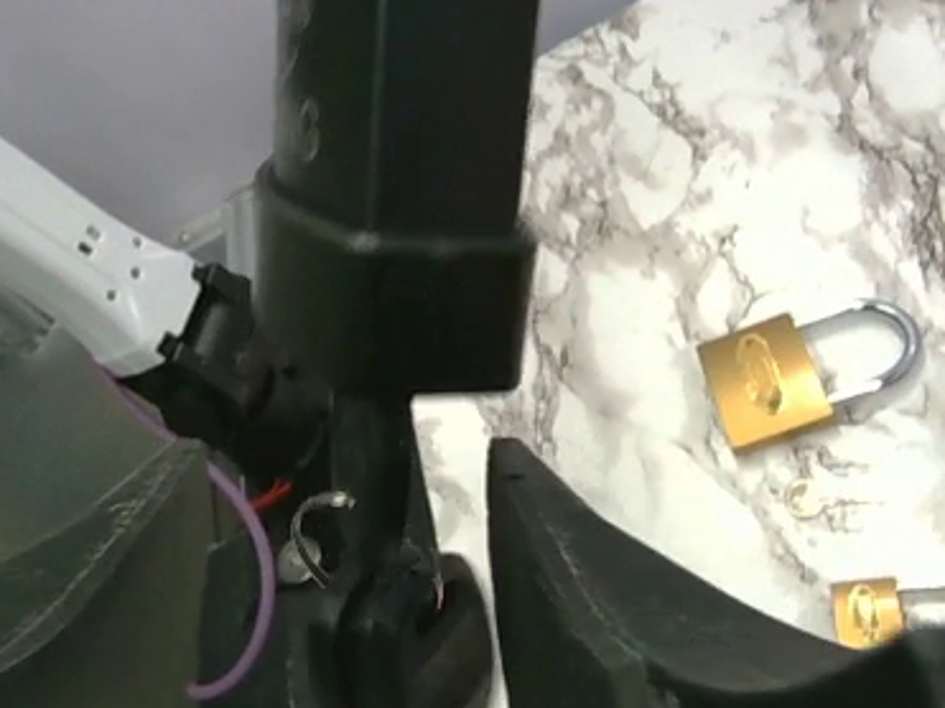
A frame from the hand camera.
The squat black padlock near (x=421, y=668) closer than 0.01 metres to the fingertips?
No.

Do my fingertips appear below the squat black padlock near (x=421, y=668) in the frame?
No.

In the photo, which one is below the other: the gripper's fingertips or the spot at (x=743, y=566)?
The spot at (x=743, y=566).

